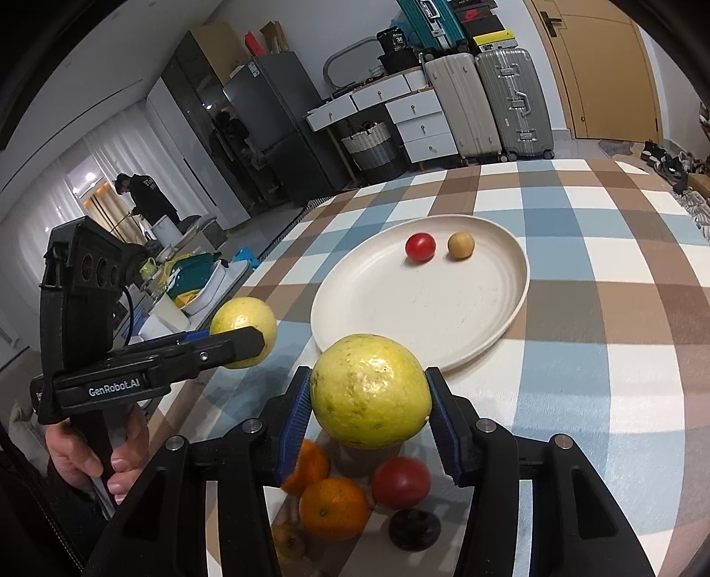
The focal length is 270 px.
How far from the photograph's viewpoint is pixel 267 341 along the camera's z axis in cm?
17.0

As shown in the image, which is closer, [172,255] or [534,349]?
[534,349]

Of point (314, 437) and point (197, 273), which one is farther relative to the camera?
point (197, 273)

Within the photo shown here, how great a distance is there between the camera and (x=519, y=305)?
0.161 m

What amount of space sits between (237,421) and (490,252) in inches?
11.64

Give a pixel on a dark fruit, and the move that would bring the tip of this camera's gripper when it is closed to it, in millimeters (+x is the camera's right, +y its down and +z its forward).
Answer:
(413, 527), offset (21, 72, -28)

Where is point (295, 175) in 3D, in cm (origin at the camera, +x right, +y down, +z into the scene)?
(-67.7, -123.3, 226.2)

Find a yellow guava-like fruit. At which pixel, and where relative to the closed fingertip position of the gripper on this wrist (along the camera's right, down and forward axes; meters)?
(369, 390), offset (0.000, -0.007, -0.034)

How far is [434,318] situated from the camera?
0.720 ft

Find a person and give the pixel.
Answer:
(142, 197)

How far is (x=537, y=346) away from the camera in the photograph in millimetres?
163

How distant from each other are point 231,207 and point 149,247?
1638 mm

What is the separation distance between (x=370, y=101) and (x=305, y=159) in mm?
821

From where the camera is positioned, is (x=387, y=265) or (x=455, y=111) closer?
(x=387, y=265)

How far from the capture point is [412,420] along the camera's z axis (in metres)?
0.095

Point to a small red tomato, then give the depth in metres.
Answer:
[420, 246], 0.265 metres

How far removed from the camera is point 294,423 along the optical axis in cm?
8.6

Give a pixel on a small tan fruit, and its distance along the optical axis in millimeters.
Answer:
(459, 244), 246 millimeters

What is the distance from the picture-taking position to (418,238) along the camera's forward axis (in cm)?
26.6

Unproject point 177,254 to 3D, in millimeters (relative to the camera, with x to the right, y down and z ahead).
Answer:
(-1017, -284, 1175)

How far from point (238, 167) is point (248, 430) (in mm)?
3349

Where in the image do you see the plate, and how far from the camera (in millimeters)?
[399,310], 243 millimeters

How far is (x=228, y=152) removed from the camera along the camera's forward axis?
94.26 inches
